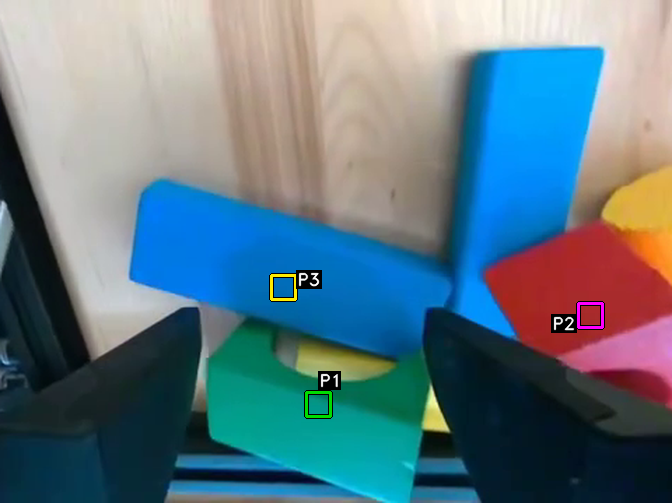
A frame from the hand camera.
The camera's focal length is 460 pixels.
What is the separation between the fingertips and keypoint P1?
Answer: 0.023 meters
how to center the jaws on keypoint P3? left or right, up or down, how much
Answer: 0.008 meters left / 0.001 meters up
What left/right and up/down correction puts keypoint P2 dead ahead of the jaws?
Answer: 0.055 meters right / 0.010 meters up
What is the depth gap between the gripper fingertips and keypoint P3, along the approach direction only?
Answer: 0.020 meters
